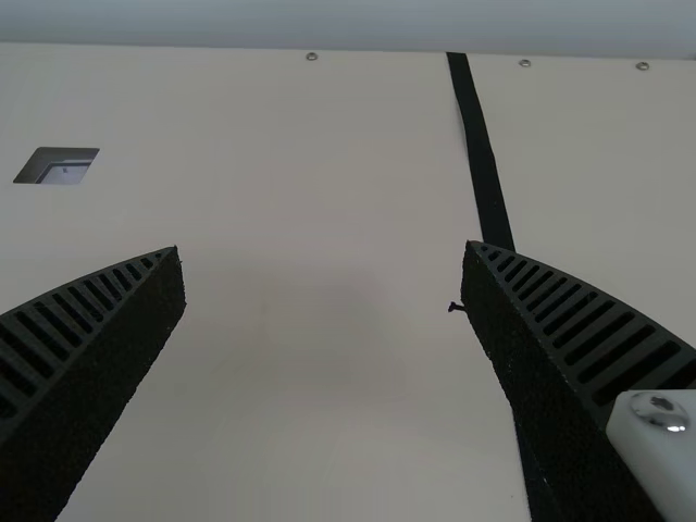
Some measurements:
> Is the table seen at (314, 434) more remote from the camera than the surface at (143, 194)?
no
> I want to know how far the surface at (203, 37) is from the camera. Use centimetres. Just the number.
55.2
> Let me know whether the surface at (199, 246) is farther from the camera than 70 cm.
no
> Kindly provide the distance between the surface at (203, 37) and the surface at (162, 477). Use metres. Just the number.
0.525
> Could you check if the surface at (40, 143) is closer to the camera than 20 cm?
no
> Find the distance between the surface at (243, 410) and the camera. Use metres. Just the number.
0.263
